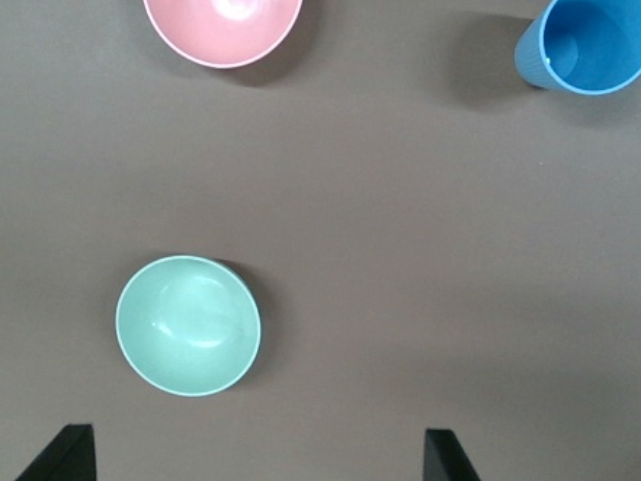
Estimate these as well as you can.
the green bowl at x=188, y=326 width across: 13.6 cm
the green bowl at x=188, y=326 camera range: 56.3 cm
